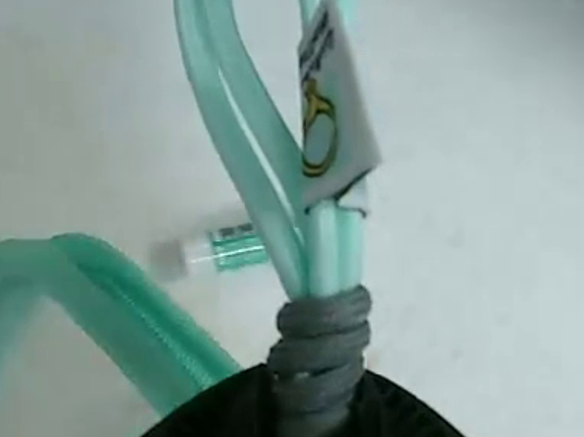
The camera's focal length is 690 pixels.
### How far away from the viewer does the point at column 494, row 124 sit?
370 millimeters.

### How far away from the viewer does the point at column 503, row 32 sit?
383 millimeters.

### How far away from the viewer does the point at column 318, row 225 sit?
126 millimeters.

### How far away from the viewer does the point at column 210, row 34 sit?
136 millimeters.

### How far away from the viewer does the point at column 412, row 323 sit?
336 millimeters.

### How far away from the viewer does the point at column 9, row 280 sit?
297 millimeters.

### Straight-line distance, the point at column 412, row 323 to the point at column 318, row 225?
223 millimeters.

### distance from camera to the point at column 360, row 416?
126 millimeters.

